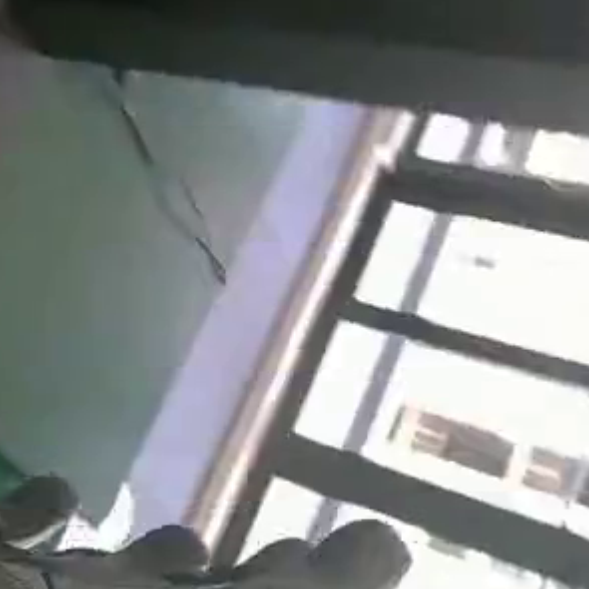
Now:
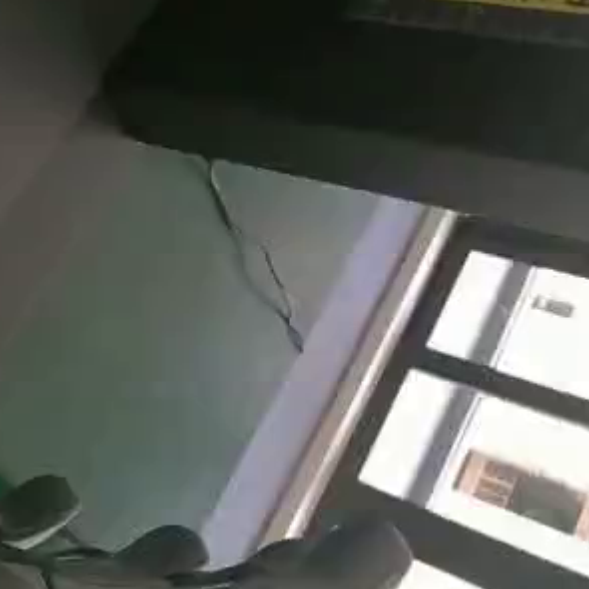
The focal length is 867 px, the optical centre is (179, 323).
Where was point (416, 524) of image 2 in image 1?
[360, 476]
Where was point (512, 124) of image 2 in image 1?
[395, 13]
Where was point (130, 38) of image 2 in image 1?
out of view
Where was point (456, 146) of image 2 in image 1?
[345, 36]
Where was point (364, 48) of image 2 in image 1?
out of view
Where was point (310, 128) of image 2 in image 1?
[210, 29]
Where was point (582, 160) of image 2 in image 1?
[458, 41]
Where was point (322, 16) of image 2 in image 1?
out of view
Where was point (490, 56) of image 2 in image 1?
out of view
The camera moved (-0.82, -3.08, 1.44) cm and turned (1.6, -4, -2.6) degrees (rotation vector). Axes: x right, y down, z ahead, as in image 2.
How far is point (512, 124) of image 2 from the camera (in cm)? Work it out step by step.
Match in image 1: (395, 13)
Lens distortion: small
Corrected for the turn = (395, 13) rotated by (-1.6, 4, 2.6) degrees = (472, 46)
Shift in y = 46 - 124 = -78 px
Pixels from centre = 46 - 323 = -277 px
Depth = (focal length * move down - pixels from centre * move ahead) / shift = (867 * (-3.08) - (-277) * 1.44) / (-78) = (-2670.36 - (-398.88)) / (-78) = -2271.48 / (-78) = 29.1 cm
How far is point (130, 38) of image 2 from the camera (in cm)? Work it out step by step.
Match in image 1: out of view, so can't triangulate
Depth ~ 37.2 cm
